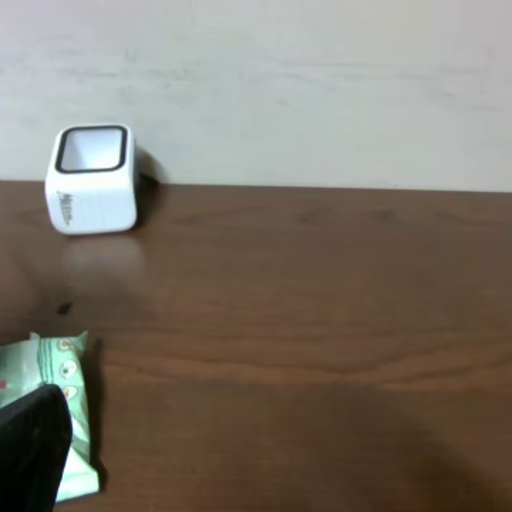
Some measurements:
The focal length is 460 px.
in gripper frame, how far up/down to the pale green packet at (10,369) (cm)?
11.6 centimetres down

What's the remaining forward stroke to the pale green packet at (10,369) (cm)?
around 16.2 centimetres

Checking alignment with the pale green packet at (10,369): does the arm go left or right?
left

